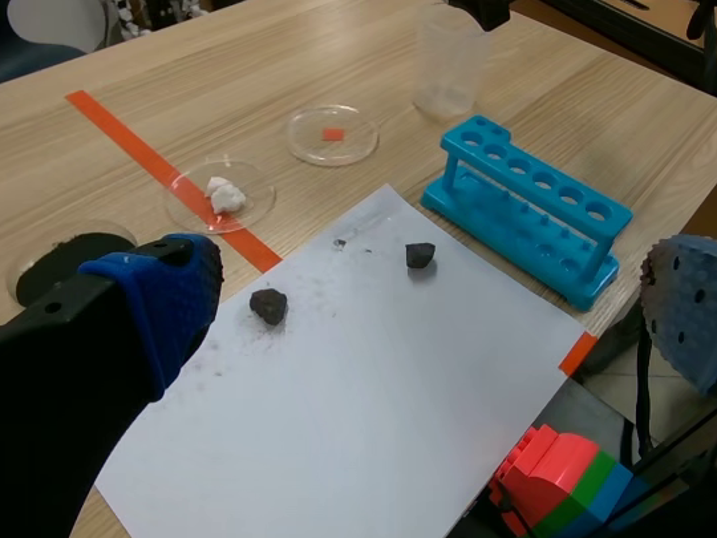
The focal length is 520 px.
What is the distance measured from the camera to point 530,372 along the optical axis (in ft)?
1.158

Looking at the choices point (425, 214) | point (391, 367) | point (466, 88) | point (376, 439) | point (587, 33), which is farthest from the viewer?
point (587, 33)

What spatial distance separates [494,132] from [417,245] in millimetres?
113

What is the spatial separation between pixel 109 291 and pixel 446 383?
288 millimetres

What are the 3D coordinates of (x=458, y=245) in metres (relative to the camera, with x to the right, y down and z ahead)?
(0.083, -0.020, 0.427)

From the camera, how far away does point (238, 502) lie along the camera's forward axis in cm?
29.5

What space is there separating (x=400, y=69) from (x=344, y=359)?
38.7 centimetres

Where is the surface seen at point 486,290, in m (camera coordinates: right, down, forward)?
(0.098, 0.016, 0.397)

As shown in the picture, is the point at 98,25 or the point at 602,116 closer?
the point at 602,116

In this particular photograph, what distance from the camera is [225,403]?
1.093ft

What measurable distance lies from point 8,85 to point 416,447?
1.787 feet

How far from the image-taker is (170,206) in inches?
17.41

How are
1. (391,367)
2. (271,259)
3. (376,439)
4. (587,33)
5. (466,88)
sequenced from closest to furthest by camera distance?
(376,439) → (391,367) → (271,259) → (466,88) → (587,33)

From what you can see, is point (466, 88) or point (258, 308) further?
point (466, 88)

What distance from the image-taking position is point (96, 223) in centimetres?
42.6

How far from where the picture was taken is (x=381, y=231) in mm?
433

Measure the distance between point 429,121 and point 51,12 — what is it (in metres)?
1.567

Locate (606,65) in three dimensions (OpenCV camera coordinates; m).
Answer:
(0.309, -0.255, 0.629)

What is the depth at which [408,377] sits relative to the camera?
34.8 centimetres

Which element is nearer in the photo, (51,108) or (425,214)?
(425,214)

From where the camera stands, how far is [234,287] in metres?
0.392

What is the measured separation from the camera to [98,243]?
16.21 inches

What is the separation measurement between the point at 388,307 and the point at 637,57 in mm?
651
